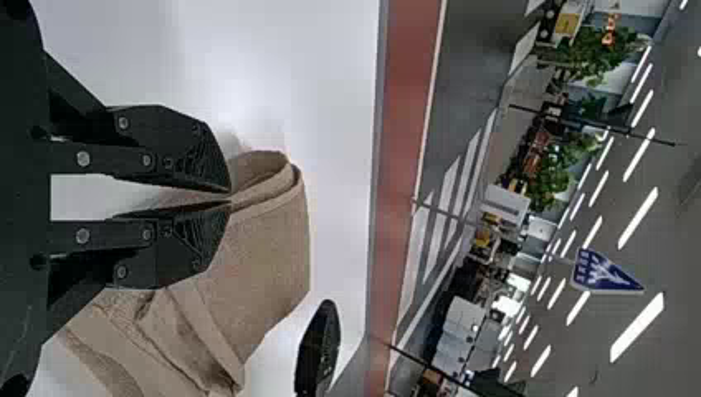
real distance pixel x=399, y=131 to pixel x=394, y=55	0.66 m
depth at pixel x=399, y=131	2.80 m
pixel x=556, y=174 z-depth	10.84 m
